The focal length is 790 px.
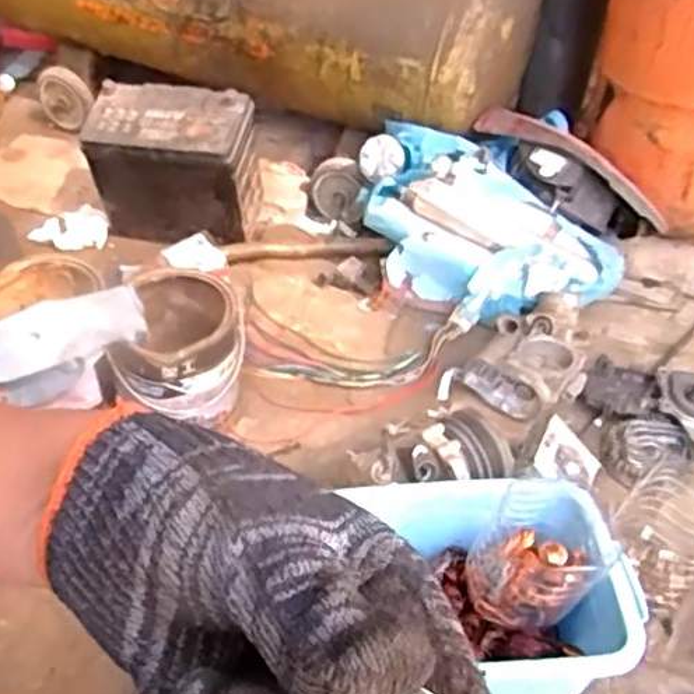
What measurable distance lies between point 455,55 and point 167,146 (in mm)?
410

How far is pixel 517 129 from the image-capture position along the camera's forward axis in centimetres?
119.5

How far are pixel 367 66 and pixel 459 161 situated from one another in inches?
7.98

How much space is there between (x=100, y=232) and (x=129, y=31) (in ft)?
1.098

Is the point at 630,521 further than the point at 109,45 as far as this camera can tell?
No

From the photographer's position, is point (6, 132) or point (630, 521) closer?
point (630, 521)

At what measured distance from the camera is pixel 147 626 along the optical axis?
20.0 centimetres

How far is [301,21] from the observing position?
123.1 cm

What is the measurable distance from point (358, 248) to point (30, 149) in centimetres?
69.2

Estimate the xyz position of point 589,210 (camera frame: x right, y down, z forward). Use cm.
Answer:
(31.8, -17.5, 115.6)

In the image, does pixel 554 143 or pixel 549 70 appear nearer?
pixel 554 143

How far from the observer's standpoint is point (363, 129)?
1.288 metres

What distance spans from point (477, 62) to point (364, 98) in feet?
0.567

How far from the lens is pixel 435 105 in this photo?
1.204 metres

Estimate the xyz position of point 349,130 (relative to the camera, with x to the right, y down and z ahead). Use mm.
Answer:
(-5, -332, 1317)

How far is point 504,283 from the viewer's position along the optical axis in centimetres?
111.9

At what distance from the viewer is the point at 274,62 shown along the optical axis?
50.26 inches

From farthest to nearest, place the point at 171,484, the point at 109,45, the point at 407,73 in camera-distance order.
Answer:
the point at 109,45
the point at 407,73
the point at 171,484

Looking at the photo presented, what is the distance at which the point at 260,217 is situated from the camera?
52.67 inches

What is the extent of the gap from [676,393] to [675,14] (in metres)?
0.466

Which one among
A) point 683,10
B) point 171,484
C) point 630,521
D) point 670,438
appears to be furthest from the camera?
point 683,10

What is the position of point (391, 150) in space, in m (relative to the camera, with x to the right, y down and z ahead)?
(0.056, -0.280, 1.227)

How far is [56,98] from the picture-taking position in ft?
4.902
